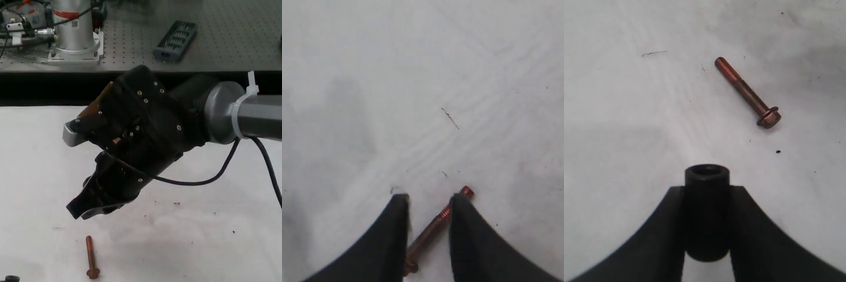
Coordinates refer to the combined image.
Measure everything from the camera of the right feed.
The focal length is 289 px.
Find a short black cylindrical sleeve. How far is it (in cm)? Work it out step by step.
Location: (707, 217)
Opposite edges: (704, 261), (707, 164)
Apparent size = sqrt((707 - 704)^2 + (261 - 164)^2) = 97 px
Real size: about 3.6 cm
Depth = focal length * real size / apparent size = 289 * 3.6 / 97 = 10.7 cm
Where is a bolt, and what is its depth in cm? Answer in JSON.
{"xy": [746, 92], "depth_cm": 22.7}
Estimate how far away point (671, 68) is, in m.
0.231
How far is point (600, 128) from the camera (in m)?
0.194
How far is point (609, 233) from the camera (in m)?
0.166
